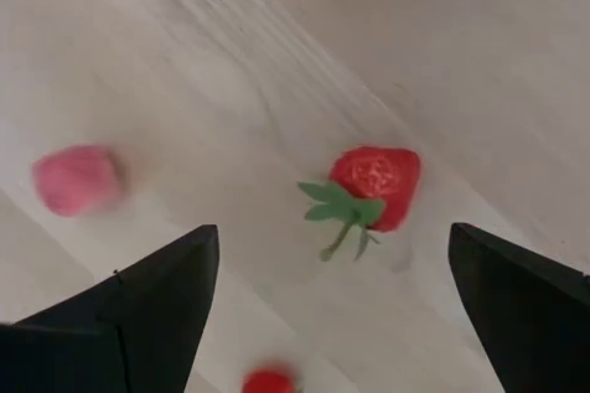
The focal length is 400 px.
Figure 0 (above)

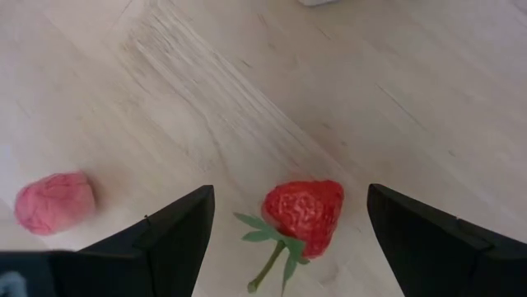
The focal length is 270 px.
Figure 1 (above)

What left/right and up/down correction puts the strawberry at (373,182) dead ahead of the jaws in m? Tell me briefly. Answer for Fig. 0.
It needs 0.016 m to the right and 0.005 m up.
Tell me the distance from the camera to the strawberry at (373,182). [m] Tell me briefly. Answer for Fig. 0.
Somewhere near 0.134 m.
